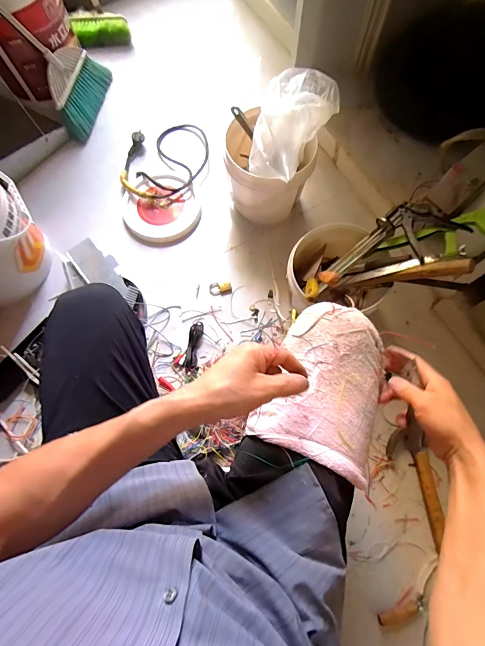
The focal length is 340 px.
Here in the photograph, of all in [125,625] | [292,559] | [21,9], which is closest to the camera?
[125,625]

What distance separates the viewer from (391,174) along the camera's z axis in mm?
1000

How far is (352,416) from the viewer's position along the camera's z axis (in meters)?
0.436

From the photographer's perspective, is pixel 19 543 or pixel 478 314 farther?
pixel 478 314

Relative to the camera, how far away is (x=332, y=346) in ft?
1.526

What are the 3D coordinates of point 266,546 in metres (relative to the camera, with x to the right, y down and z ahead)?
(0.026, 0.242, 0.371)

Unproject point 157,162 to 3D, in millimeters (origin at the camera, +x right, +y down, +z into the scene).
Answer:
(-271, -511, 1093)

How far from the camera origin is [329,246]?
0.867 meters

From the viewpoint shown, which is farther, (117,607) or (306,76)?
(306,76)

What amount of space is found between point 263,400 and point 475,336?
2.386ft

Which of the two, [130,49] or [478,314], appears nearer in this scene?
[478,314]

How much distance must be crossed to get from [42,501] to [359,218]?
0.950 meters

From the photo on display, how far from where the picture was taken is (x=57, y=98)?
1.016 meters

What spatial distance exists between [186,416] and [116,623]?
0.527ft

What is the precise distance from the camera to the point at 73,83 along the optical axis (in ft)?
3.488

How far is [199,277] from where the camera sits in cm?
95.1

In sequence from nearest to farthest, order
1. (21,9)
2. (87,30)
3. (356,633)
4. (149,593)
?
(149,593) < (356,633) < (21,9) < (87,30)

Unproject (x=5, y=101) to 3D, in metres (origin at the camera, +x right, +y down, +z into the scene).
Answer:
(-0.807, -0.756, 1.168)

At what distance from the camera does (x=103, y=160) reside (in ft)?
3.773

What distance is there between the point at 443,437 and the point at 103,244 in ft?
2.934

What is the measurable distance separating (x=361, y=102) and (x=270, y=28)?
0.609 metres

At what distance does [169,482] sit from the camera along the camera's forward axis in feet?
1.409

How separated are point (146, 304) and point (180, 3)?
1433mm
